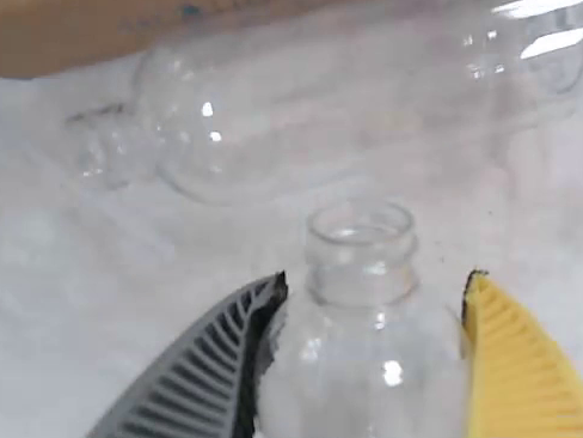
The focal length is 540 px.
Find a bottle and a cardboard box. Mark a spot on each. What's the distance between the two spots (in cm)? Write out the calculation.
Bottle: at (363, 369), depth: about 10.4 cm
Cardboard box: at (90, 8), depth: about 10.9 cm
Gap in the image plane: about 9.0 cm
Depth gap = 10.9 - 10.4 = 0.5 cm
Straight-line distance = sqrt(gap in the image plane^2 + depth gap^2) = sqrt(9.0^2 + 0.5^2) = 9.0 cm
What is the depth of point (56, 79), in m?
0.152
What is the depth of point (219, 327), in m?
0.108
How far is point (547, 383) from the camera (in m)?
0.094
